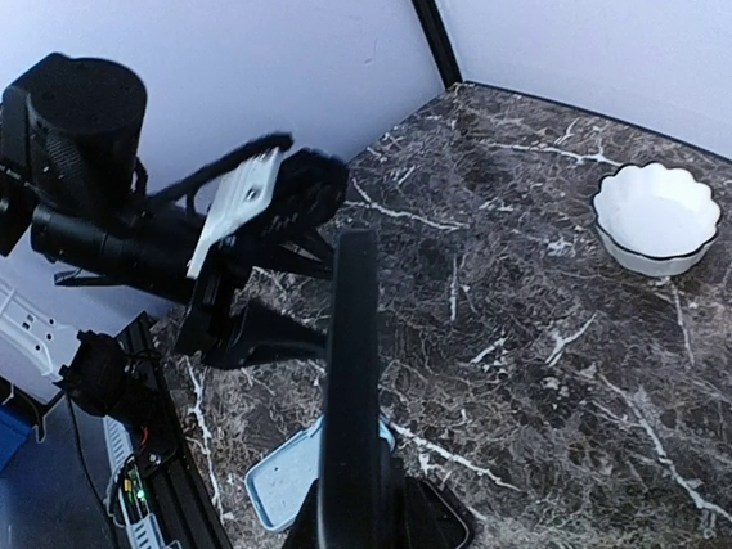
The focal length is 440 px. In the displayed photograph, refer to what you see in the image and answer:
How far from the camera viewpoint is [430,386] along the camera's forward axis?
406 mm

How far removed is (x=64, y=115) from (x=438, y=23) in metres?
0.739

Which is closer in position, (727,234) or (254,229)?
(254,229)

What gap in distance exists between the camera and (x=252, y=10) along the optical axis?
22.37 inches

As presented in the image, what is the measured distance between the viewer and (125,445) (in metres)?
0.501

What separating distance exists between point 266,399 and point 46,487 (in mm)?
430

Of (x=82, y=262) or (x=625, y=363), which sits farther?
(x=625, y=363)

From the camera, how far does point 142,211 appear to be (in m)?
0.224

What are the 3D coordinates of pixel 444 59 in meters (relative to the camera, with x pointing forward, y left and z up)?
(0.770, -0.151, 0.412)

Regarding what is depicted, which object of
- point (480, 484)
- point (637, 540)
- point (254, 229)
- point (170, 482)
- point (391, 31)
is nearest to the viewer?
point (254, 229)

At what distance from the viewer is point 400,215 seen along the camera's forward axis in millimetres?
581

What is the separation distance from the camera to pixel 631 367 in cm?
33.3

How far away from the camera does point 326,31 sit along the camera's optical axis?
25.48 inches

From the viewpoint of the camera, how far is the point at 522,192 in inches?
20.47

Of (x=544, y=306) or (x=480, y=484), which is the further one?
(x=544, y=306)

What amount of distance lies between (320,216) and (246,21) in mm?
525

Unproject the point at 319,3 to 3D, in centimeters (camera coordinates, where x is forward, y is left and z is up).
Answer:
(61.6, 7.4, 43.7)

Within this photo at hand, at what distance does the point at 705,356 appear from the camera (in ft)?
0.996

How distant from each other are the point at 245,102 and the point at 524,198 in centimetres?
43.4

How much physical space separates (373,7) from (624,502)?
77.5 centimetres

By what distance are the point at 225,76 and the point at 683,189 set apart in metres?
0.625

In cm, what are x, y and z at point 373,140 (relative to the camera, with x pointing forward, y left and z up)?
(79.5, -1.5, 24.8)

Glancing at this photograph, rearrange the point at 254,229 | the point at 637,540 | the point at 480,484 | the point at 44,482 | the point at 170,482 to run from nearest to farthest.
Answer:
the point at 254,229
the point at 637,540
the point at 480,484
the point at 170,482
the point at 44,482
